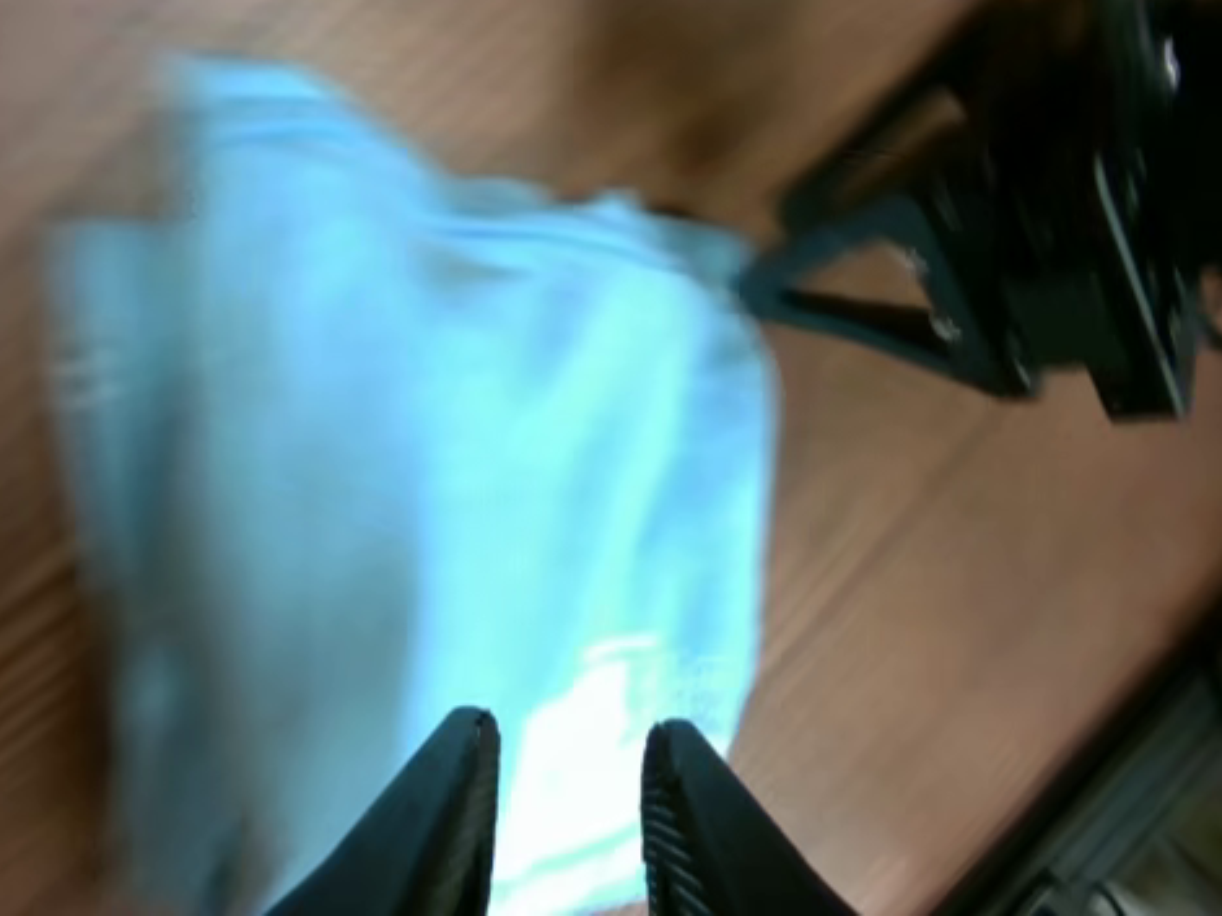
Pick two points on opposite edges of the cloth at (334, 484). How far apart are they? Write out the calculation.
Physical size ~ 21.9 cm
Endpoints: (71, 482), (767, 488)
Size in pixels = sqrt((767 - 71)**2 + (488 - 482)**2) = 696 px
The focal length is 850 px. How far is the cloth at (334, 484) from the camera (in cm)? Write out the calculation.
Distance = focal length * physical size / size in pixels = 850 * 21.9 / 696 = 26.7 cm
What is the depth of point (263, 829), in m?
0.239
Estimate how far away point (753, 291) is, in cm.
24.0
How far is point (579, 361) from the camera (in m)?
0.265
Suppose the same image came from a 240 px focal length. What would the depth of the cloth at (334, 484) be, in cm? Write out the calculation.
Distance = focal length * physical size / size in pixels = 240 * 21.9 / 696 = 7.6 cm
